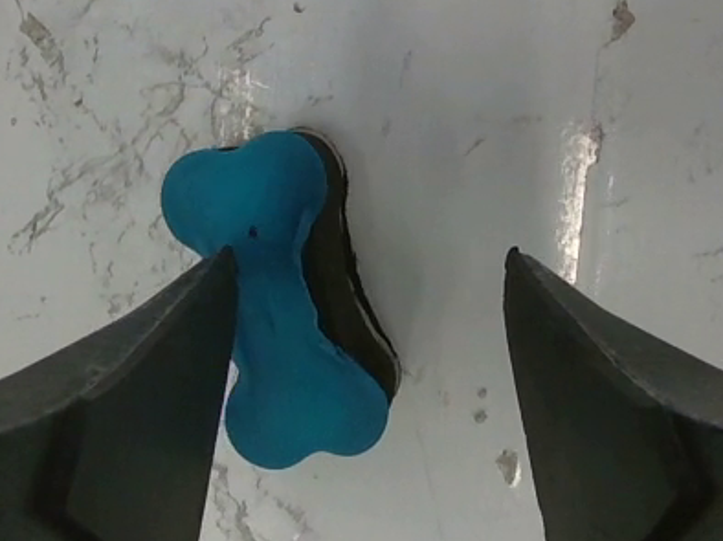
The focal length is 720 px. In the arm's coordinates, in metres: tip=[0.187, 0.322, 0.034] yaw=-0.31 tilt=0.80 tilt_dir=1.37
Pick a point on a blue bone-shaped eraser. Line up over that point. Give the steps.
Blue bone-shaped eraser: pixel (276, 299)
Where the gripper would land: (381, 251)
Gap right in the picture ≈ -0.020 m
Gap up in the picture ≈ -0.006 m
Picture right, in the arm's axes = (cos(yaw), sin(yaw)) = (cos(-0.31), sin(-0.31)) = (0.952, -0.305)
Picture up, in the arm's axes = (-sin(yaw), cos(yaw)) = (0.305, 0.952)
Move = gap right · picture right + gap up · picture up = -0.020 · (0.952, -0.305) + (-0.006) · (0.305, 0.952) = (-0.021, 0.000) m
Goal = tip + move = (0.187, 0.322) + (-0.021, 0.000) = (0.166, 0.322) m
Distance to move = √((-0.021)² + 0.000²) = 0.021 m
Lined up already (within 0.02 m)? 0.021 ≥ 0.02, so no
